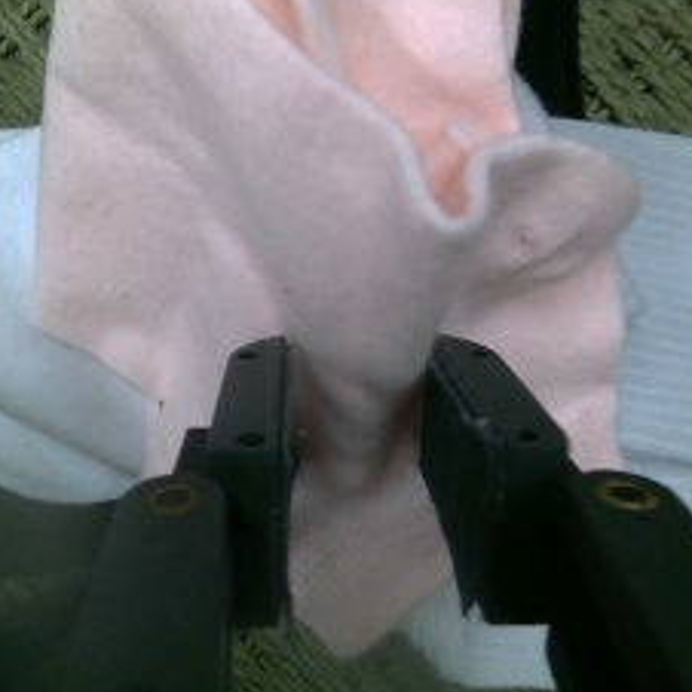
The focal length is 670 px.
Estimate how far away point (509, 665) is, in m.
0.14
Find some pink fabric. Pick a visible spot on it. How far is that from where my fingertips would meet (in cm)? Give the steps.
Where the fingertips would meet: at (351, 402), depth: about 11.2 cm
Pink fabric: at (197, 234), depth: about 10.0 cm
Ahead = object depth - fingertip depth = 10.0 - 11.2 = -1.2 cm
Right of the fingertips: about -2.4 cm
Down from the fingertips: about -2.6 cm
Distance = sqrt(ahead^2 + right^2 + down^2) = sqrt((-1.2)^2 + (-2.4)^2 + (-2.6)^2) = 3.7 cm
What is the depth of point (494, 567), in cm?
7.6
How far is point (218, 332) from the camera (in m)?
0.10
